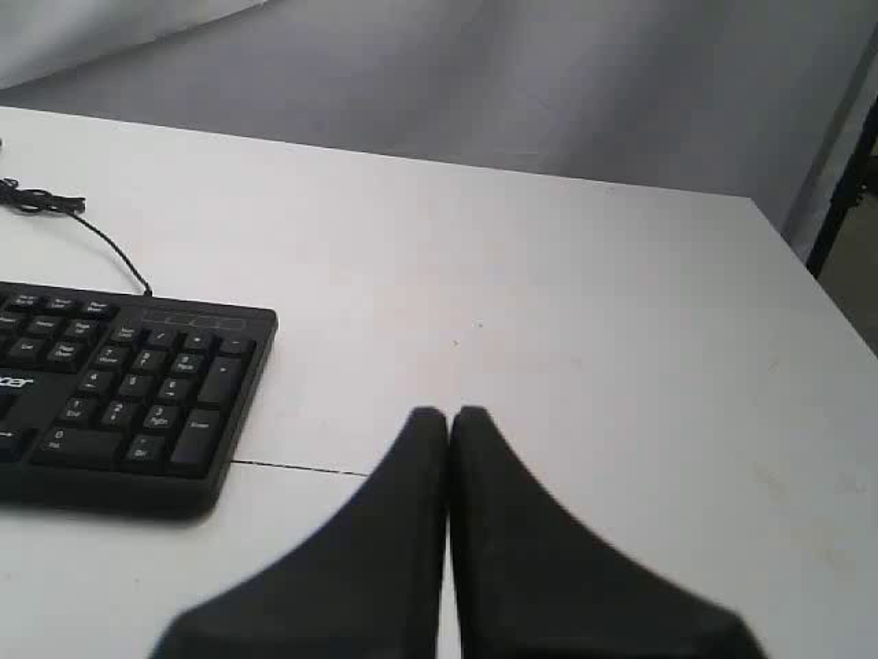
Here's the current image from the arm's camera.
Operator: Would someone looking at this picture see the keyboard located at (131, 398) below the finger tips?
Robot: no
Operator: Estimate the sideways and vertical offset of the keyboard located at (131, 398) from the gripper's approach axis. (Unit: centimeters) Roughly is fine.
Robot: 15 centimeters left, 8 centimeters down
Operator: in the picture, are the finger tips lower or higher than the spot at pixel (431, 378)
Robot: lower
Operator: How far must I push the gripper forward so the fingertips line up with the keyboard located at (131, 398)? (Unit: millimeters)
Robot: 190 millimeters
